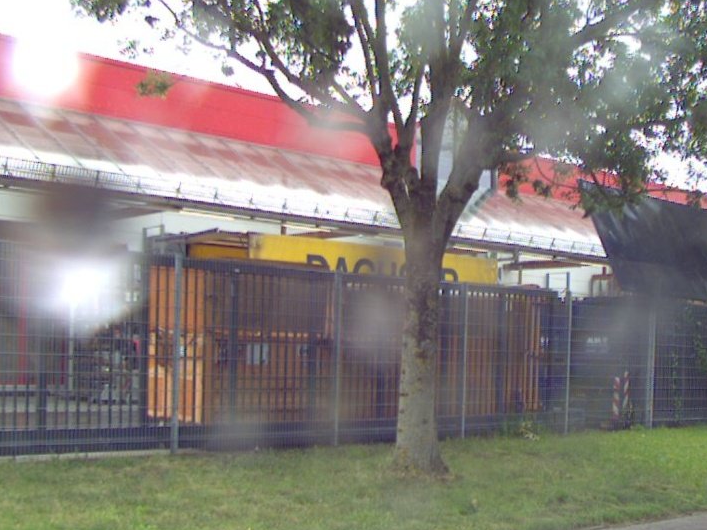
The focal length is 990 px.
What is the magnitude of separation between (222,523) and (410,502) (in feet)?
6.69

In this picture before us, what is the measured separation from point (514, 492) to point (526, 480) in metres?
1.07

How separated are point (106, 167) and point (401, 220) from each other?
17671 mm

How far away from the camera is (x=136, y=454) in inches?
486

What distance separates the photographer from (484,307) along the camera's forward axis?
54.0 ft

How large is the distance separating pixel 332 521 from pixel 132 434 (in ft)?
14.7

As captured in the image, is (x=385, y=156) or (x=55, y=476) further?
(x=385, y=156)

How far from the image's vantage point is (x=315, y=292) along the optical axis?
13.9 m

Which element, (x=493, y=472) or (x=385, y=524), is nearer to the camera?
(x=385, y=524)

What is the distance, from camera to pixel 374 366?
50.0 ft

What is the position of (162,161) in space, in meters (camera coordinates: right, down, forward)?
(-5.41, -2.78, 28.72)

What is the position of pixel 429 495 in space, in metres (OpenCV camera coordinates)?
(0.77, 2.24, 9.87)

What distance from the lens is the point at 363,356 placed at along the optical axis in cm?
1516

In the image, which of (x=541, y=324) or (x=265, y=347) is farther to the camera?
(x=541, y=324)

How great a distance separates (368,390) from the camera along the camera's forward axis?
49.8 feet

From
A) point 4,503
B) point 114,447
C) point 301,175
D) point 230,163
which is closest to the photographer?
point 4,503

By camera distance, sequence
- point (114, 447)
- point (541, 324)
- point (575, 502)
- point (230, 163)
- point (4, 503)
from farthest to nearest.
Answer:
point (230, 163) → point (541, 324) → point (114, 447) → point (575, 502) → point (4, 503)

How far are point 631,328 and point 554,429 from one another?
9.26ft

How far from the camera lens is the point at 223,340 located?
13926 millimetres

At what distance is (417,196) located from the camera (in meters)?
11.6

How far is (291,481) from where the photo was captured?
405 inches

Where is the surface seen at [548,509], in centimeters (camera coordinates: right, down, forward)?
(192, 230, 954)

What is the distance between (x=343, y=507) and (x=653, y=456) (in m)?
6.53
